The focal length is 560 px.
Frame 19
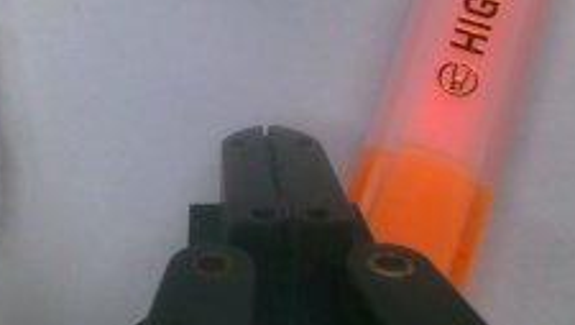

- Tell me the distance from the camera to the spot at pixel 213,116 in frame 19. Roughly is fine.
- 12 cm
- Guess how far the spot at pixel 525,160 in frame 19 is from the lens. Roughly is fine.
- 12 cm
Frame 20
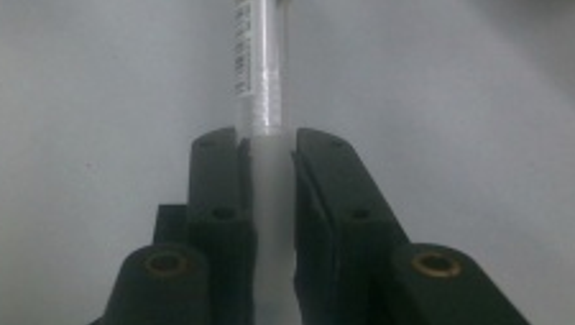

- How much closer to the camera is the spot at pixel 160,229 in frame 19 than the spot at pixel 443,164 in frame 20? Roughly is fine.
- 4 cm
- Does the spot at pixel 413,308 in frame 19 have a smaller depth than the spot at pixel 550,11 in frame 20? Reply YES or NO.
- YES
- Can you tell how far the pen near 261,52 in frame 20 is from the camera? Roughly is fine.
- 9 cm
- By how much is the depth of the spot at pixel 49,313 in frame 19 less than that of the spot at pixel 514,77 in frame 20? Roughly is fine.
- 5 cm
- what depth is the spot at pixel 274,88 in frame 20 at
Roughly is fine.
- 9 cm
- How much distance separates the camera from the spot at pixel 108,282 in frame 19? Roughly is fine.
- 11 cm
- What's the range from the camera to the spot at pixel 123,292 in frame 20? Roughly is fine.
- 6 cm
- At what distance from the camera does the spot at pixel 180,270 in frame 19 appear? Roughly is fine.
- 7 cm
